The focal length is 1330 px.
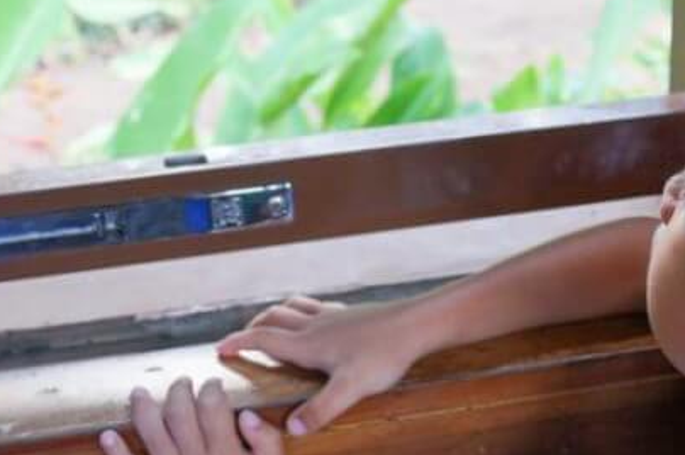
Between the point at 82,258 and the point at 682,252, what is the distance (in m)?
0.38

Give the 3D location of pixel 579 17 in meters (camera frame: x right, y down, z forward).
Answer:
(0.74, -0.65, 4.10)

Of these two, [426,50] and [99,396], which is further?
[426,50]

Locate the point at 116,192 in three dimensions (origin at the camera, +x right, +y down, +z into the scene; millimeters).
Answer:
(-138, -21, 814)

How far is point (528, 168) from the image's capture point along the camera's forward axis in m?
0.88

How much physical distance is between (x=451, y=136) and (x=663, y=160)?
154mm

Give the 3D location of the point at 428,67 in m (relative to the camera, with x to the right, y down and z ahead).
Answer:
(0.11, -0.20, 1.63)

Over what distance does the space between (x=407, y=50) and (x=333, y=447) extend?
96 cm

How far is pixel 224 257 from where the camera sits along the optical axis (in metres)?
0.96

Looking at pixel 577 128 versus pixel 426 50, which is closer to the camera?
pixel 577 128

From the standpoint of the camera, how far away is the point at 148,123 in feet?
4.99

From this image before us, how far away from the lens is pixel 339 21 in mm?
1749

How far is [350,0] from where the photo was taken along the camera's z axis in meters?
1.75

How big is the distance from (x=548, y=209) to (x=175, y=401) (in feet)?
1.00

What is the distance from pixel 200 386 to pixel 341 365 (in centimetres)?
8

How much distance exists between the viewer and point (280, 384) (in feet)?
2.53

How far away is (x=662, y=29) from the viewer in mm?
2840

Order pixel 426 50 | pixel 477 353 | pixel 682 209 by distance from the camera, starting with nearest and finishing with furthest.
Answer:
pixel 682 209, pixel 477 353, pixel 426 50

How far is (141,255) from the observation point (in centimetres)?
84

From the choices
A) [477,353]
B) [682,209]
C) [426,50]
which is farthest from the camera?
[426,50]

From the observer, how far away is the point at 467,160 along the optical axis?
2.84ft

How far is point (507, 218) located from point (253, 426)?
0.33m

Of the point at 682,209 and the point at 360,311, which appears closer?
the point at 682,209
